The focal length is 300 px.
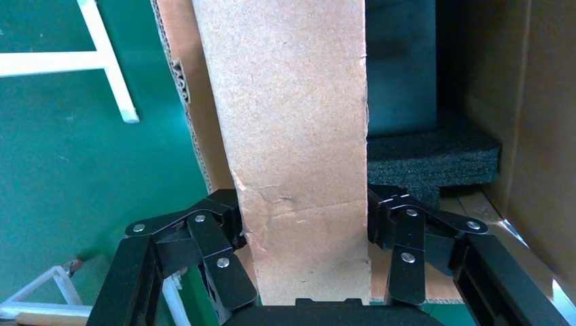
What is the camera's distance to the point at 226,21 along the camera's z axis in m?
0.10

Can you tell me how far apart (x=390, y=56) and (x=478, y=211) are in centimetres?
23.5

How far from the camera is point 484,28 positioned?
1.144 feet

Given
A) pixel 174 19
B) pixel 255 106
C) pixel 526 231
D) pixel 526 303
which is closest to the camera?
pixel 526 303

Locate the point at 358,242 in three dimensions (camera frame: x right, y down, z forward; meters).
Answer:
(0.032, 0.034, 0.133)

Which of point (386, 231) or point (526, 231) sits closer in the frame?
point (386, 231)

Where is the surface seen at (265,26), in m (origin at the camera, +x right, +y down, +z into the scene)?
(-0.008, -0.049, 0.102)

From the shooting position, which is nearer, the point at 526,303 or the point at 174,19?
the point at 526,303

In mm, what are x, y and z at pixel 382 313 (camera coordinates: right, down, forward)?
(23, 36, 73)

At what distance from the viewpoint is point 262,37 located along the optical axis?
0.10m

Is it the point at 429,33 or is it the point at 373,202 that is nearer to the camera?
the point at 373,202

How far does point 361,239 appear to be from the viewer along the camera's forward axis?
0.13 metres

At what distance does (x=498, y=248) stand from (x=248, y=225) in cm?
9.5

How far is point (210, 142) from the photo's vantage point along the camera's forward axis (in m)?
0.24

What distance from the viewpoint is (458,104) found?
45.2cm

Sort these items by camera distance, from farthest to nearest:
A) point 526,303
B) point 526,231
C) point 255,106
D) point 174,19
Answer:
point 526,231, point 174,19, point 255,106, point 526,303

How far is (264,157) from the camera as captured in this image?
0.388 feet

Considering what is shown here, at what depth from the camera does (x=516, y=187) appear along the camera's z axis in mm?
318

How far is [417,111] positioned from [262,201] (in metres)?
0.37

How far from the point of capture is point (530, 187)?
0.29 meters

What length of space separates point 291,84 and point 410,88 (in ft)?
1.18

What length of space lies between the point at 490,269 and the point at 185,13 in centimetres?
23.4

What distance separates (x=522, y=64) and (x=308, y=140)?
0.29 metres
